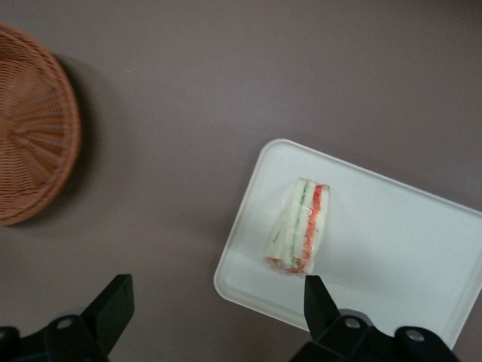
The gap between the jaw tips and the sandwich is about 10 in.
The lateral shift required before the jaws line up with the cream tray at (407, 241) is 10 in right.
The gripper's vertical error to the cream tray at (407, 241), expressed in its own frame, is 3 in down.
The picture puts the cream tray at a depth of 17 in.
